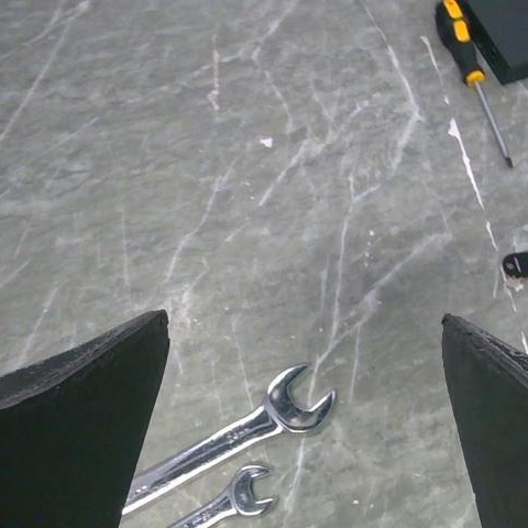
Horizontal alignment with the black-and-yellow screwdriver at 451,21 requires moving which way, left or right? Right
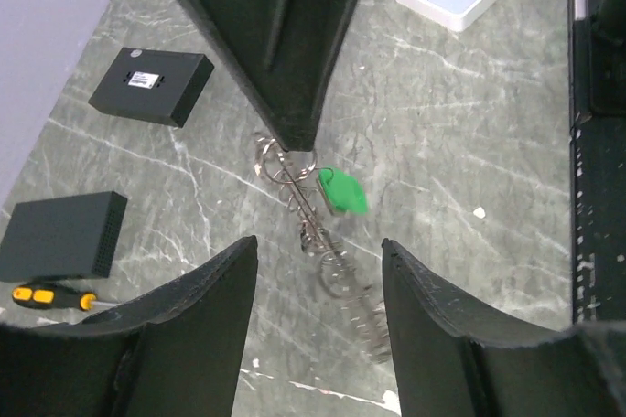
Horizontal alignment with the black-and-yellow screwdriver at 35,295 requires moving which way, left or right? Left
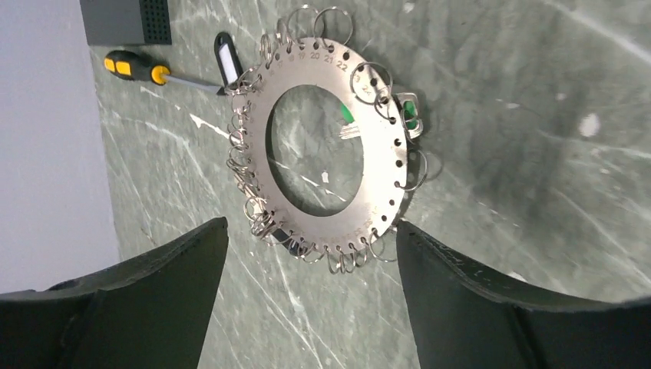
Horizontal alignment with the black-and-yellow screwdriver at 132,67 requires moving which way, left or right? Left
